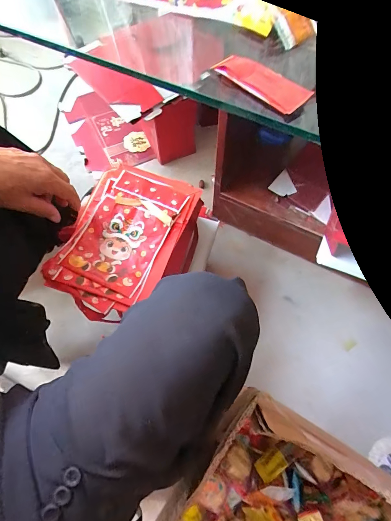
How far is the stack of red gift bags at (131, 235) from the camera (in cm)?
54.2
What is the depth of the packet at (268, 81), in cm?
29.9
